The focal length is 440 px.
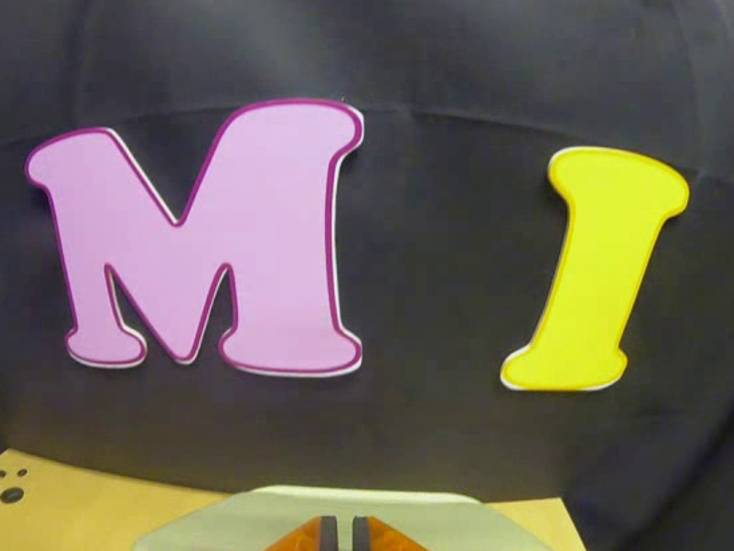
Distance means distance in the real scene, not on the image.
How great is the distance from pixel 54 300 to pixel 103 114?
24.1cm

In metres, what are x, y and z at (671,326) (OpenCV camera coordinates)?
(0.356, 0.050, 0.406)

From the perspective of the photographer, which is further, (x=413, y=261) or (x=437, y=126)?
(x=413, y=261)

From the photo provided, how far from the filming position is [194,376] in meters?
0.43

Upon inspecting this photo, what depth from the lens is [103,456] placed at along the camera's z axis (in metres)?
0.53

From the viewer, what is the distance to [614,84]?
32.5 centimetres

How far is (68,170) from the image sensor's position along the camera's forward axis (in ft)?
1.13

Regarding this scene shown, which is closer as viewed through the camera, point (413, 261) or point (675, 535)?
point (413, 261)

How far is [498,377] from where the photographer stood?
43.3 centimetres

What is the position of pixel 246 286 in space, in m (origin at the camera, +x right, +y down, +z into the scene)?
(-0.112, 0.010, 0.390)

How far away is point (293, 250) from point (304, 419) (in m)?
0.22

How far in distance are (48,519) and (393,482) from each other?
22.67 inches

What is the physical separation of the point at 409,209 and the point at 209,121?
0.653 feet

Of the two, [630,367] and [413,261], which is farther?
[630,367]

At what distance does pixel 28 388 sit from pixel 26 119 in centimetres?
41.6

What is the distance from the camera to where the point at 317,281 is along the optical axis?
390mm

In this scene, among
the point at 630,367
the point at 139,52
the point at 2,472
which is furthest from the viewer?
the point at 2,472

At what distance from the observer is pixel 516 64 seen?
32.7 cm

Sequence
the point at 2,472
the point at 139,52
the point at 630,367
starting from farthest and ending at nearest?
the point at 2,472 → the point at 630,367 → the point at 139,52

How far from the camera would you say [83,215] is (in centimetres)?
36.2

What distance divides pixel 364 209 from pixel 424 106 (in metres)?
0.12

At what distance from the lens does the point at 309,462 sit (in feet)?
1.61

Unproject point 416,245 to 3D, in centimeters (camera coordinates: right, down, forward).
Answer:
(4.4, -3.1, 38.2)
